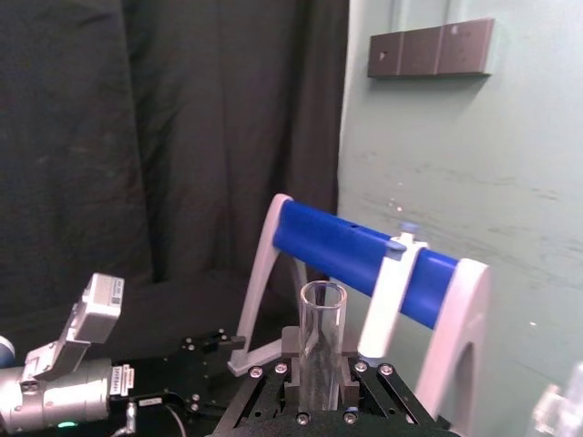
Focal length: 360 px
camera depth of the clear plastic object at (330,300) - 4.8 in
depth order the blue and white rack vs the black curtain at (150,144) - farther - the black curtain
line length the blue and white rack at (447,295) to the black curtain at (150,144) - 24.8 in
